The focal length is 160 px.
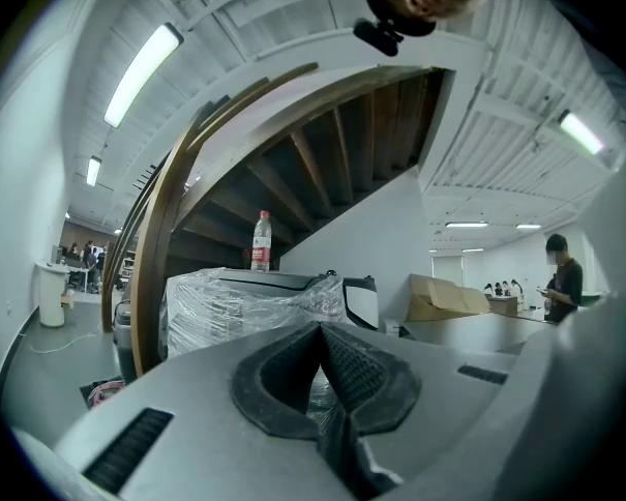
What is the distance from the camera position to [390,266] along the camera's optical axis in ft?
5.01

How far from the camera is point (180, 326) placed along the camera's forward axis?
1.198 ft

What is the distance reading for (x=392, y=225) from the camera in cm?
157.3

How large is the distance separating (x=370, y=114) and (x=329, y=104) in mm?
347

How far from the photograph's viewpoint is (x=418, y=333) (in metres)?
0.54

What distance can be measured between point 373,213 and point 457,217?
2.86 meters

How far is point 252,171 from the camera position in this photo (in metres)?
0.74

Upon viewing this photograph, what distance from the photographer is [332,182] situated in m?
1.30

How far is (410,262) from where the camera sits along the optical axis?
148.1cm

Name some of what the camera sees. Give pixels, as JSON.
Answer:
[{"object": "curved wooden staircase", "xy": [152, 263]}]

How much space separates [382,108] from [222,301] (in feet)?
4.49

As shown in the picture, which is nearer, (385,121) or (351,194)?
(385,121)

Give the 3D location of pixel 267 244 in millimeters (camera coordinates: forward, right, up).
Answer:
(542, -162, 20)

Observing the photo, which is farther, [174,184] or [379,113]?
[379,113]

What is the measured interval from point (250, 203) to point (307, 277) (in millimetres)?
861

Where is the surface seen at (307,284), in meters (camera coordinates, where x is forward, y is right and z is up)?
(0.420, -0.014, -0.092)

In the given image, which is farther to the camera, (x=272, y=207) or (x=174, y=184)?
(x=272, y=207)

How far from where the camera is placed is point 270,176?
2.909 feet
